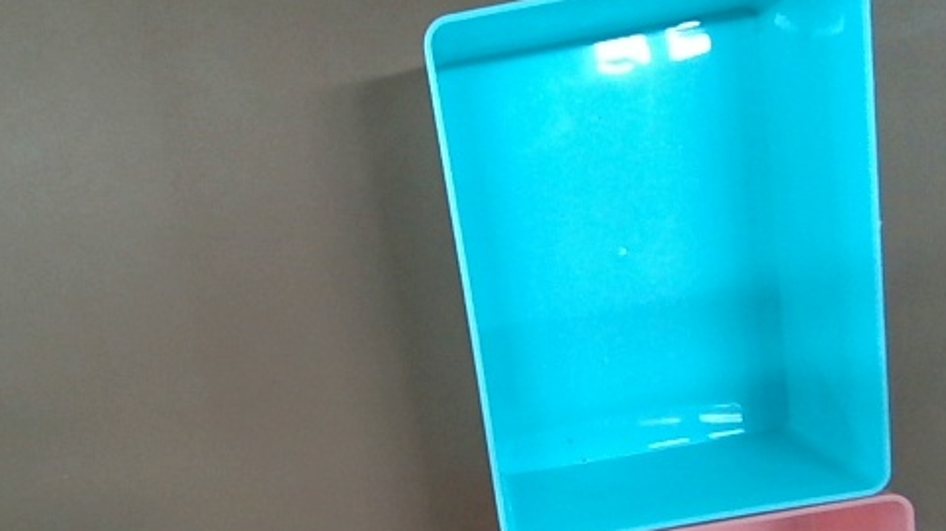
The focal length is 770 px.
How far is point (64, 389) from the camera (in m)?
0.559
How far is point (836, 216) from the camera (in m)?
0.468
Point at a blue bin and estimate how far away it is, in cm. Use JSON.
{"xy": [656, 141], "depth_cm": 52.4}
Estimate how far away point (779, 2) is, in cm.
48.6
